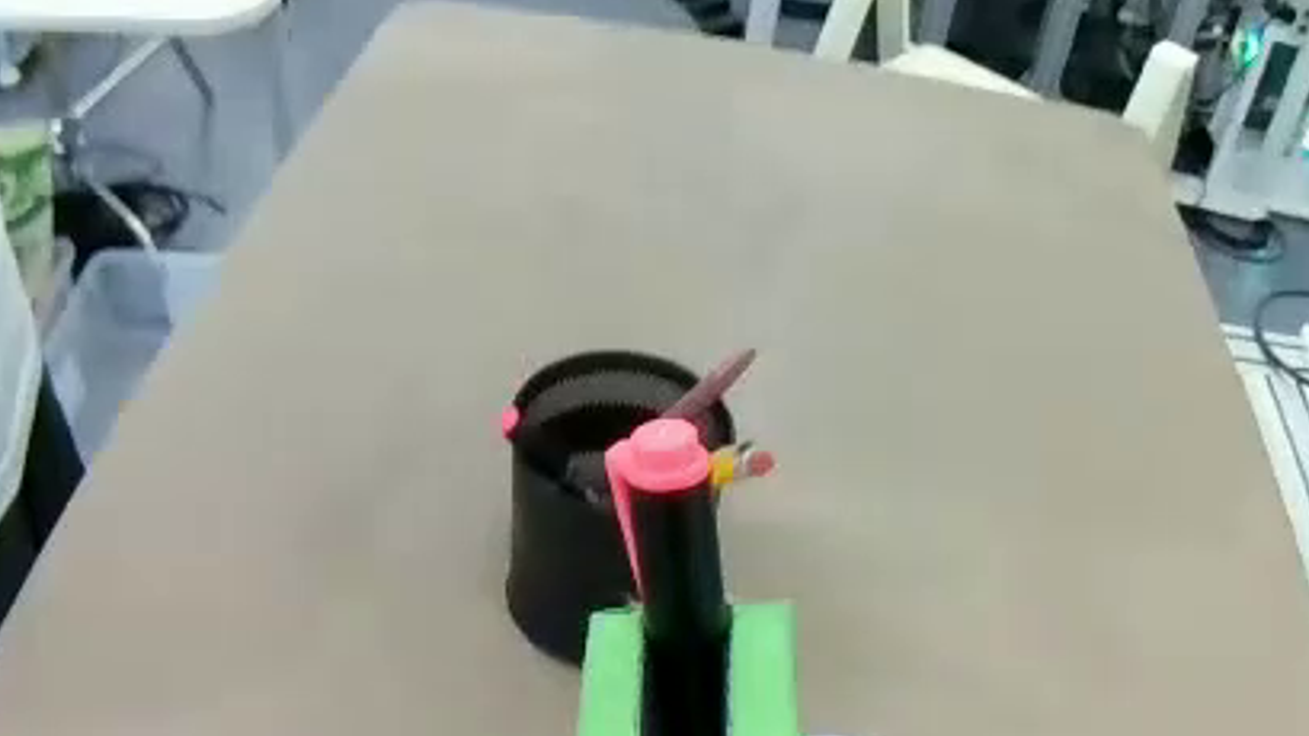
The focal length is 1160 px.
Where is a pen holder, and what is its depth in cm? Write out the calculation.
Pixel: (577, 404)
Edge pixels: (528, 634), (613, 352)
Span in the image = √((613 - 528)² + (634 - 352)²) = 295 px
Actual span ≈ 11.9 cm
Depth = focal length × actual span / span in the image = 1160 × 11.9 / 295 = 46.8 cm
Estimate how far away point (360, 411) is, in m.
0.55
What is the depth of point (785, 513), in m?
0.54
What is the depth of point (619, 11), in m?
3.00
